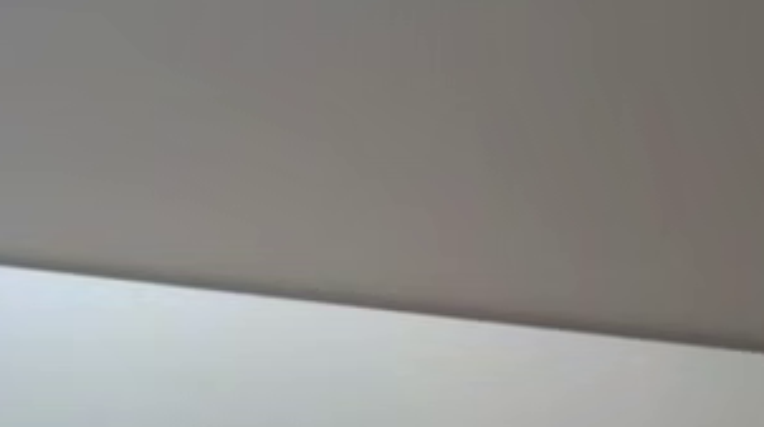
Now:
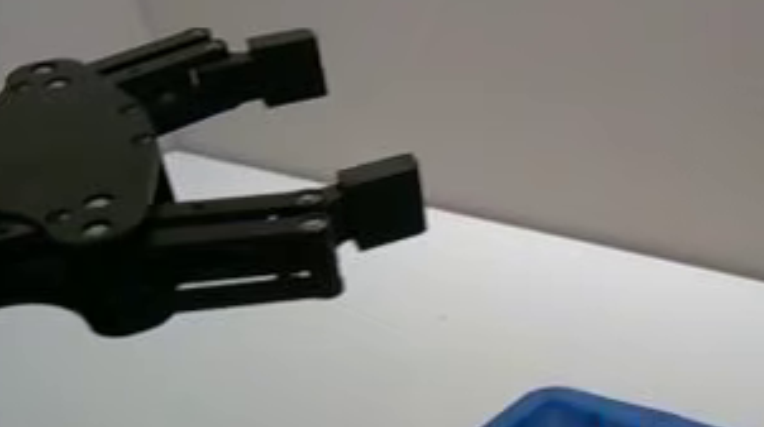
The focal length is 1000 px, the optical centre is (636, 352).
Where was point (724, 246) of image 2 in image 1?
[180, 258]
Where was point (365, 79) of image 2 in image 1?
out of view
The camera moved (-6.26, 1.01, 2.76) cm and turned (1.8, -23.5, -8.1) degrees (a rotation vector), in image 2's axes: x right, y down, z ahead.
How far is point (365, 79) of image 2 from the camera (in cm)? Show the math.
Same point in image 1: out of view, so can't triangulate
Estimated depth ≈ 75.5 cm
